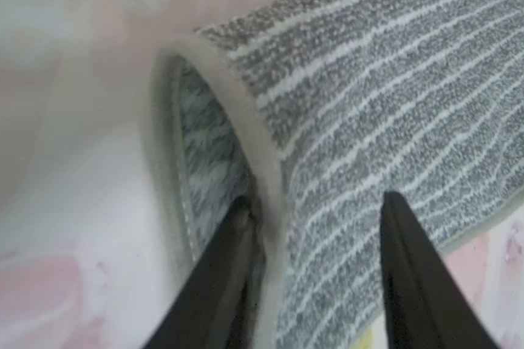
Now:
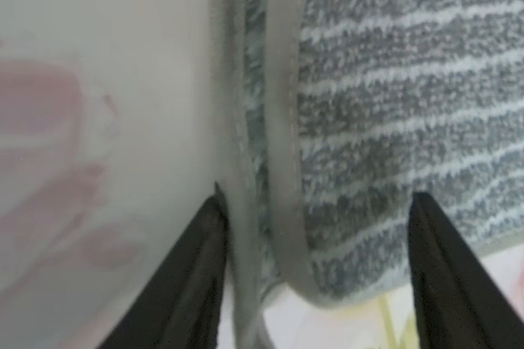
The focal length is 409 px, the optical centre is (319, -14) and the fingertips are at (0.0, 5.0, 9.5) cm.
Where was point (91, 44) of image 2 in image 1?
[82, 228]
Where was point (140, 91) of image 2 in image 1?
[122, 251]
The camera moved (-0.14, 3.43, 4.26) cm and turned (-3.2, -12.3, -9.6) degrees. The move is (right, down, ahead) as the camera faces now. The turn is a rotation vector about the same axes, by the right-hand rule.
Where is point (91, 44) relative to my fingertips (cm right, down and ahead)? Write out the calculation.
Same point in image 1: (82, 228)
Lens distortion: small, but non-square pixels can throw off triangulation
Depth ≈ 8.2 cm
Right of the camera = (x - centre x) × depth / focal length = (91 - 319) × 8.2 / 409 = -4.6 cm
Down from the camera = (y - centre y) × depth / focal length = (44 - (-14)) × 8.2 / 409 = 1.2 cm
From the fingertips = (right, down, depth) - fingertips = (-4.6, 1.2, 8.2) - (0.0, 5.0, 9.5) = (-4.6, -3.8, -1.3) cm
Is that point where the fingertips would close? no
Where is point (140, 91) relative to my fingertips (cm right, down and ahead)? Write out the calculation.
Same point in image 1: (122, 251)
Lens distortion: small, but non-square pixels can throw off triangulation
Depth ≈ 8.7 cm
Right of the camera = (x - centre x) × depth / focal length = (140 - 319) × 8.7 / 409 = -3.8 cm
Down from the camera = (y - centre y) × depth / focal length = (91 - (-14)) × 8.7 / 409 = 2.2 cm
From the fingertips = (right, down, depth) - fingertips = (-3.8, 2.2, 8.7) - (0.0, 5.0, 9.5) = (-3.8, -2.8, -0.8) cm
Is that point where the fingertips would close? no
